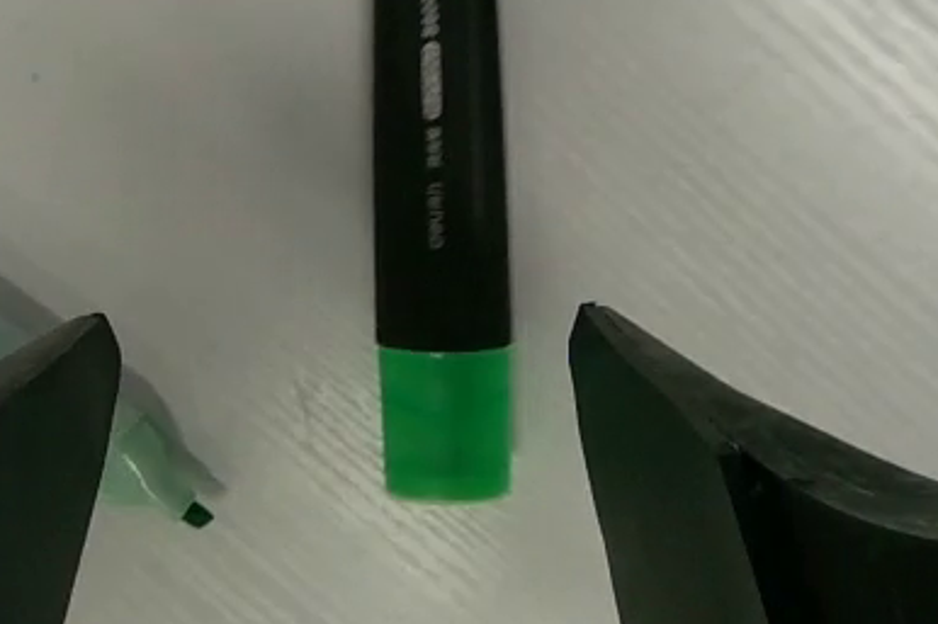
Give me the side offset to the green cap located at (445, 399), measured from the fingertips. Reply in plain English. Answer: Centering the tool tip on the green cap located at (445, 399) calls for a sideways translation of 1.9 centimeters to the right.
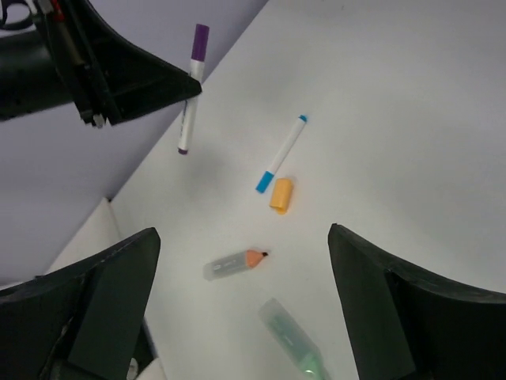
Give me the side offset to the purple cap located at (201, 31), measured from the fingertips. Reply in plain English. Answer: Centering the tool tip on the purple cap located at (201, 31) calls for a sideways translation of 4.0 centimeters to the left.
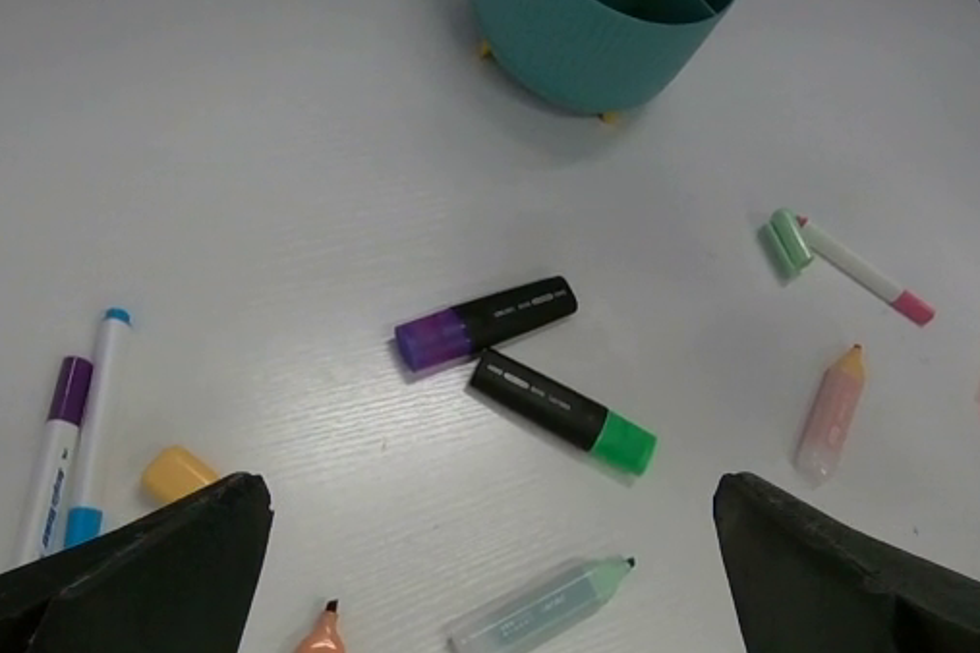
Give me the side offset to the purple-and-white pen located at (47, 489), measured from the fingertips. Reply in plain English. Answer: Centering the tool tip on the purple-and-white pen located at (47, 489) calls for a sideways translation of 18.7 centimeters to the left.
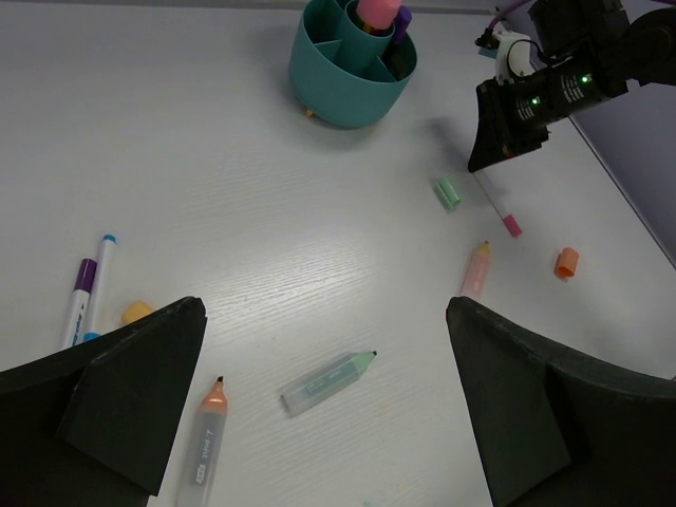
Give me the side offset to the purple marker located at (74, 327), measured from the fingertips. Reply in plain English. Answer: Centering the tool tip on the purple marker located at (74, 327) calls for a sideways translation of 21.2 centimeters to the left.
